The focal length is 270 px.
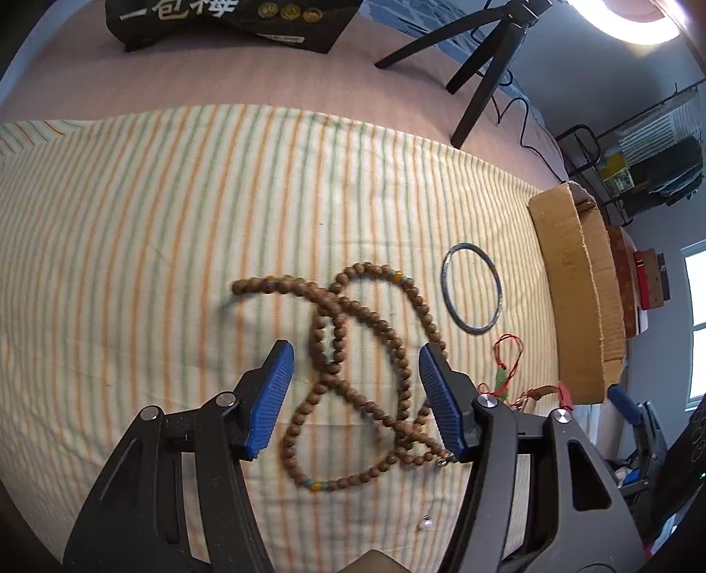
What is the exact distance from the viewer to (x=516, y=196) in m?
0.267

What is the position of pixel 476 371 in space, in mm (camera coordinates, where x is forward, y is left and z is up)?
(179, -91, -69)

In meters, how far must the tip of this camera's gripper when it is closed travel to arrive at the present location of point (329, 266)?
0.048

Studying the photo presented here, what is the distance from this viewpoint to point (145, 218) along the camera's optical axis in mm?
110

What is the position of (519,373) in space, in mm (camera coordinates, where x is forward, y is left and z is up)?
(202, -149, -86)

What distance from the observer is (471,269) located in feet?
0.654

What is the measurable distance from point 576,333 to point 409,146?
0.256 meters

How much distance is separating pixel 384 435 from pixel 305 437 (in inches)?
1.86

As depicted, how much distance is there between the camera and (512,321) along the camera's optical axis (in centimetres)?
21.0

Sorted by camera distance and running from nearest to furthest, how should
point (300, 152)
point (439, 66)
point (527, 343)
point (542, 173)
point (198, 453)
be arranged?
point (198, 453), point (300, 152), point (527, 343), point (439, 66), point (542, 173)

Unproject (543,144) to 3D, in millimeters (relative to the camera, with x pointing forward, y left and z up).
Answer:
(398, -381, 268)

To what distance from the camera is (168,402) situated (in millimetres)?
98

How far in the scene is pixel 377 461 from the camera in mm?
134

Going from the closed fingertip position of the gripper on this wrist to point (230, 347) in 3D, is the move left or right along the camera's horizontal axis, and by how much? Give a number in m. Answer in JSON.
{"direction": "left", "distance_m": 0.059}

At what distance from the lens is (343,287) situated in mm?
148

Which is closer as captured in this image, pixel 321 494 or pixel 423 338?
pixel 321 494

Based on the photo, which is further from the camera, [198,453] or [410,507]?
[410,507]

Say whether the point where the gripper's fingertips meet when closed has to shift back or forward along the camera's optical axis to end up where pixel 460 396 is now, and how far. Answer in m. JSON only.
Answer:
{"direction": "back", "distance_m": 0.052}

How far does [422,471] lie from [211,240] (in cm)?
19.1

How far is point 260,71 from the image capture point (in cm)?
16.4

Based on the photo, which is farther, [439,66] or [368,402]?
[439,66]

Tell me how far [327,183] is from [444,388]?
133 mm

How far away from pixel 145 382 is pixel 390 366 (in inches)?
5.26

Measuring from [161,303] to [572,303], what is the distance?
34.7cm

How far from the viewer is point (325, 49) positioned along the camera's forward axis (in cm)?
19.9

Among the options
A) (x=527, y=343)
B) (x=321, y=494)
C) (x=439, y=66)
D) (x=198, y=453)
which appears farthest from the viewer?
(x=439, y=66)

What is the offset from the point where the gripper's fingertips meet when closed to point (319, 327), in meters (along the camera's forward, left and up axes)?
(0.007, 0.017, 0.010)
